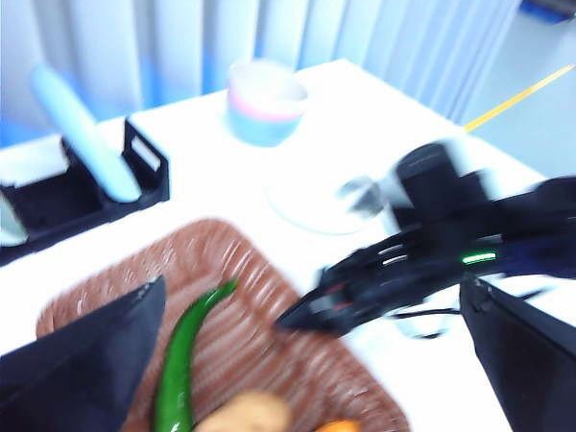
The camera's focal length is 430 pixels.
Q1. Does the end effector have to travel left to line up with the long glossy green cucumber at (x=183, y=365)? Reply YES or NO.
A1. YES

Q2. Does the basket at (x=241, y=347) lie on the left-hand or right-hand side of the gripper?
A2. left

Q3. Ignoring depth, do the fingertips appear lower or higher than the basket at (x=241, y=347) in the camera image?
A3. higher

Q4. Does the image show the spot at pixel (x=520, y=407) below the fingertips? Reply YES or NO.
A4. YES

